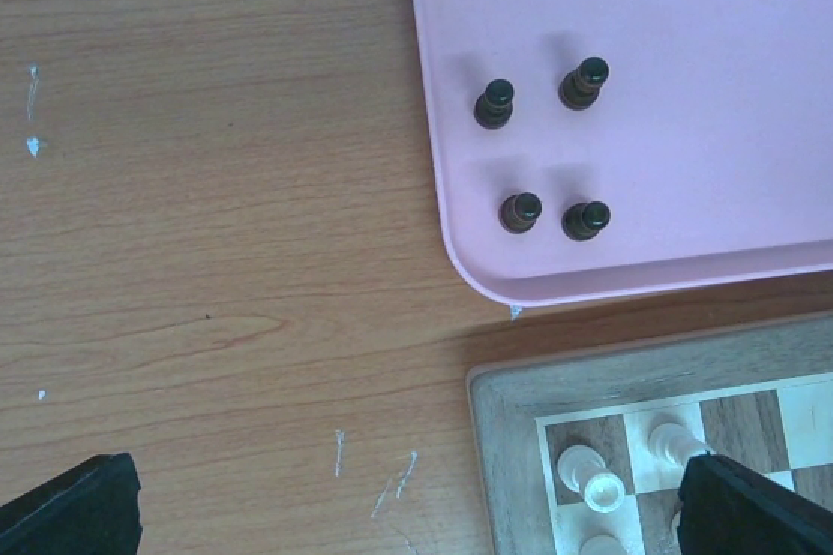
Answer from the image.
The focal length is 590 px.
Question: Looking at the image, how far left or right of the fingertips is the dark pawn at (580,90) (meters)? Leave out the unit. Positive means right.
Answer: 0.068

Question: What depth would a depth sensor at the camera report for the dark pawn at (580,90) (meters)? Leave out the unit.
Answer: 0.234

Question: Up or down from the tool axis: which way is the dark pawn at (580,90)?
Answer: up

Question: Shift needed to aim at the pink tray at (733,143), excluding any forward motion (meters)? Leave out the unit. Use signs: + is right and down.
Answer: 0.137, -0.021

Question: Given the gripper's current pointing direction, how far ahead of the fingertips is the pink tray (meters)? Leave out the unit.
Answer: 0.177

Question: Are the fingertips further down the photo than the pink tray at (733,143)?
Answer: yes

